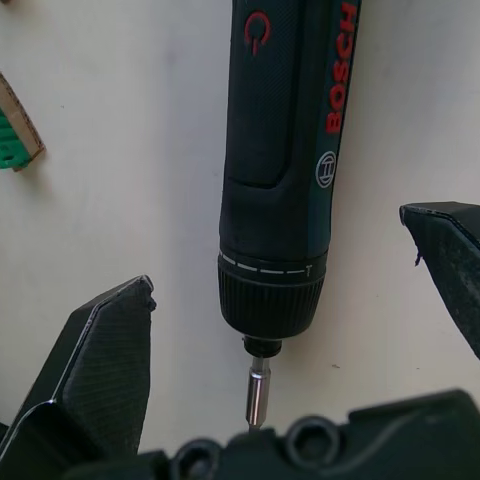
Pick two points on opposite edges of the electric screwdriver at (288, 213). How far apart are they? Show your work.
True size ≈ 3.5 cm
Opposite edges: (221, 210), (330, 216)
Size in the image = √((330 - 221)² + (216 - 210)²) = 109 px
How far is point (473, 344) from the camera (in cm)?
7.7
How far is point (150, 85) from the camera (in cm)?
15.4
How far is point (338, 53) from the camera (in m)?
0.10
